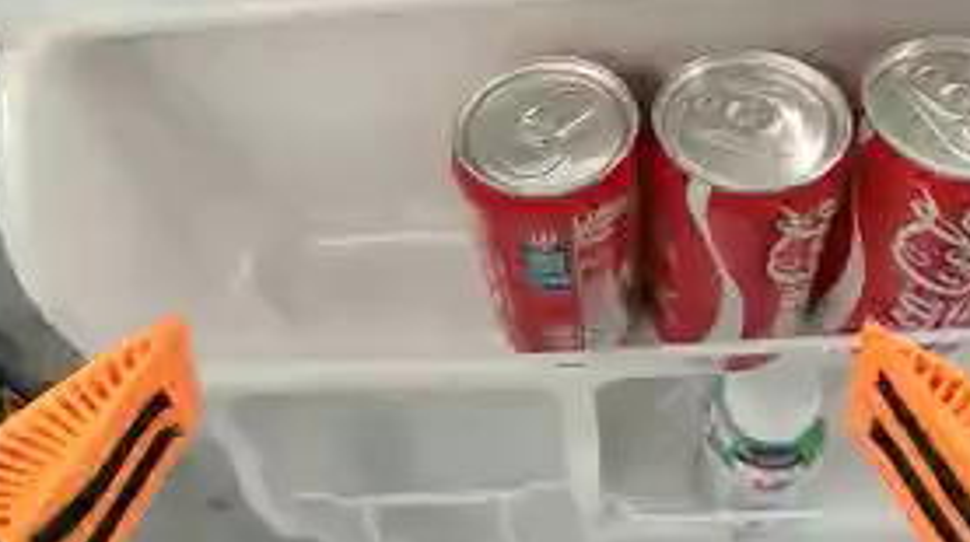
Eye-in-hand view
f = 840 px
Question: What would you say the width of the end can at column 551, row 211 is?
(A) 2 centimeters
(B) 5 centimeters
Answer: (B)

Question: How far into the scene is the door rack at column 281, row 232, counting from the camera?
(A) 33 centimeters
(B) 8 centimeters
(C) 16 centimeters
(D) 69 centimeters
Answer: (A)

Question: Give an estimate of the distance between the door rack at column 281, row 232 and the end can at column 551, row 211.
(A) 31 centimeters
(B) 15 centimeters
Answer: (B)

